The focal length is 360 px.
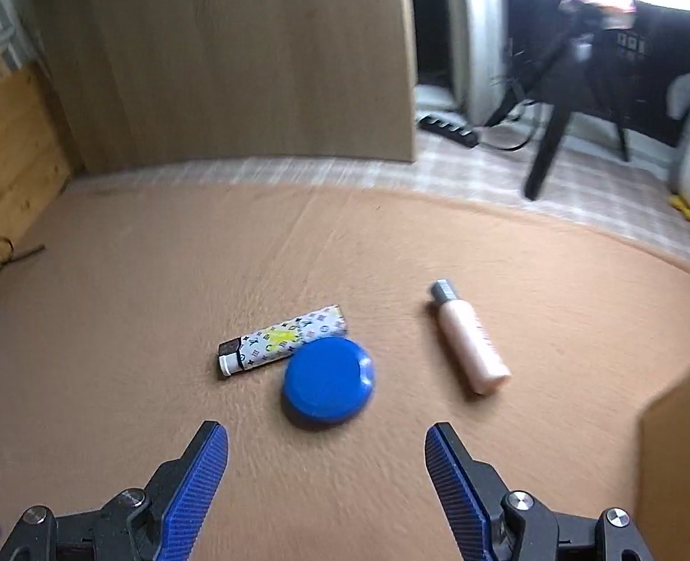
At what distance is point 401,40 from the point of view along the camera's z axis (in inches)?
10.16

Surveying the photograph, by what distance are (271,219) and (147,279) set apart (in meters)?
0.12

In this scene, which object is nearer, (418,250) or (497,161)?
(418,250)

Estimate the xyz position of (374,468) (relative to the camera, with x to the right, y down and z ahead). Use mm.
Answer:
(16, 93, 161)

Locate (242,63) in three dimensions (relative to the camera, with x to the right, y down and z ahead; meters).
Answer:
(-0.100, -0.229, 0.312)

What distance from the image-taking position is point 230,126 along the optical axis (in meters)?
0.37

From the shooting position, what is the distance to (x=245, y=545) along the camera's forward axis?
140 millimetres

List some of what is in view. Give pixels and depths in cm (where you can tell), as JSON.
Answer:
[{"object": "cardboard box", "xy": [672, 454]}, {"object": "wooden panel", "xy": [230, 47], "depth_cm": 30.3}, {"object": "blue round tin", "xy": [327, 383], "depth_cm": 18.9}, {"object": "tripod", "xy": [550, 135], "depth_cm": 25.7}, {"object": "patterned lighter", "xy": [283, 339], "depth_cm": 21.2}, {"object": "pale pink bottle", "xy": [469, 338], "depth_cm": 18.9}]

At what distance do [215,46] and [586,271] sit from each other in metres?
0.40

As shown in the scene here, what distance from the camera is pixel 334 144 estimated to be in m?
0.35

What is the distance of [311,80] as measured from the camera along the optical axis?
0.31m

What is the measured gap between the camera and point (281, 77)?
314 mm

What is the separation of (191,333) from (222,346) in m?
0.04

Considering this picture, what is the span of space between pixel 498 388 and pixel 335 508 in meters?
0.11

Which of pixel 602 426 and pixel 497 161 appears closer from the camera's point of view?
pixel 602 426

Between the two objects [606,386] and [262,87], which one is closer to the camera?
[606,386]

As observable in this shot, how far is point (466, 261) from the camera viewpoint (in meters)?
0.24

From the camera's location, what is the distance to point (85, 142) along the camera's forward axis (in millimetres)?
452
